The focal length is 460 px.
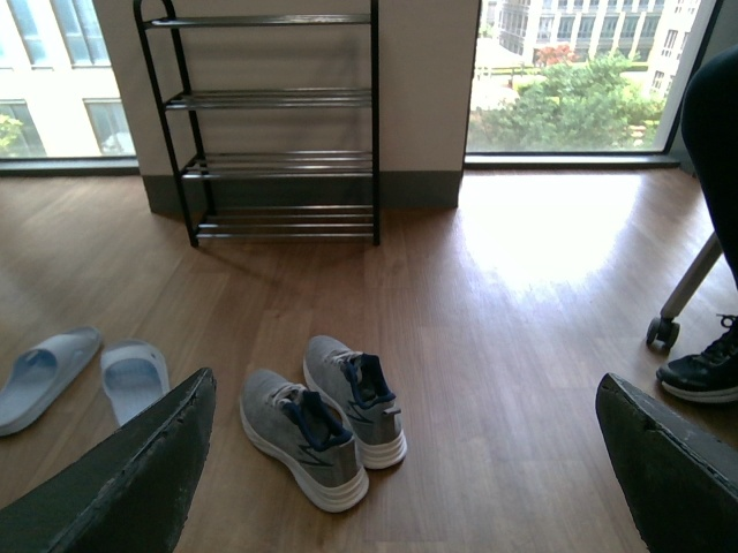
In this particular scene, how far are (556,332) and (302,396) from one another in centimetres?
56.0

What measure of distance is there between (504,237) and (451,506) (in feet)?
2.629

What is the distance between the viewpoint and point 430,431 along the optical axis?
2.349ft

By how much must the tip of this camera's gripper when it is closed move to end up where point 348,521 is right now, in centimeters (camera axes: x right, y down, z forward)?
(-3.5, 29.4, 50.3)

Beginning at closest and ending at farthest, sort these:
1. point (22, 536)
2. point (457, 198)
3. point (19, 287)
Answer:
point (22, 536) < point (19, 287) < point (457, 198)

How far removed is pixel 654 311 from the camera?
38.26 inches

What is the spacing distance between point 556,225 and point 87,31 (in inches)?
65.75

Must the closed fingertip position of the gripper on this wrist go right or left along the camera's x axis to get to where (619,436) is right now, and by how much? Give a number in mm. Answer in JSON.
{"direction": "right", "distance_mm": 42}

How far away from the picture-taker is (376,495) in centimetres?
63.2

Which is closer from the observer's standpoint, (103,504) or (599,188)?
(103,504)

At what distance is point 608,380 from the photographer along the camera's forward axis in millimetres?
95

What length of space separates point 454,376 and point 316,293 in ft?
1.208

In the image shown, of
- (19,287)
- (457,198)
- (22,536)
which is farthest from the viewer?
(457,198)

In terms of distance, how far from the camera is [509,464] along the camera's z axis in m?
0.668

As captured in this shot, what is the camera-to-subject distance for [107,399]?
2.508ft

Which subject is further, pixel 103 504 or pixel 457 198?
pixel 457 198

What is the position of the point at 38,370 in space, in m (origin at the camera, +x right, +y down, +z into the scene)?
(-0.573, 0.153, 0.788)

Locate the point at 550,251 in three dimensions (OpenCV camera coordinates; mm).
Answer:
(468, -78, 1183)

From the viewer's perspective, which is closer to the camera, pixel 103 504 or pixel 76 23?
pixel 103 504

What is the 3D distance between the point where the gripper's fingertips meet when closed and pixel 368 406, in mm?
542

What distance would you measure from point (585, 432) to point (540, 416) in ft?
0.226

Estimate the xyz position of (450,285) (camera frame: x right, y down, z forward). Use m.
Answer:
(0.185, 0.007, 1.050)

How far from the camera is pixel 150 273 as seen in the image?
108.7cm

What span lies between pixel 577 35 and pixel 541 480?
62.27 inches

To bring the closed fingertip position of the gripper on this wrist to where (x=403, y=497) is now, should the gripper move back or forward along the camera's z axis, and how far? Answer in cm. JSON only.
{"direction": "forward", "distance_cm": 53.2}

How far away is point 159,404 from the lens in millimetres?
82

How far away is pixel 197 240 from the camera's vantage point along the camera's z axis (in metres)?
1.216
